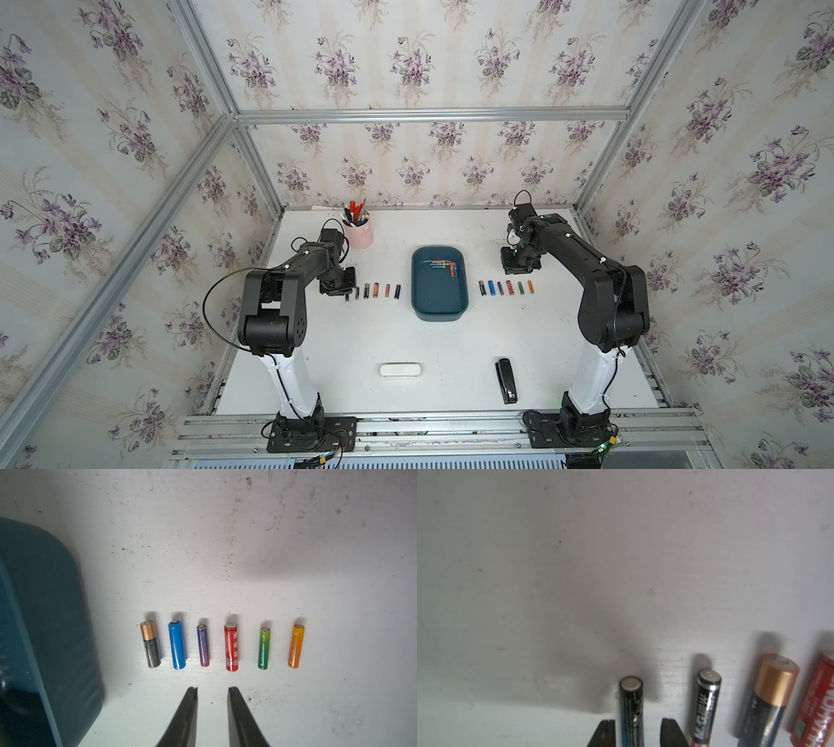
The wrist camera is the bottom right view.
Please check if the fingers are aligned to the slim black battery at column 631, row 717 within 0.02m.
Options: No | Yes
Yes
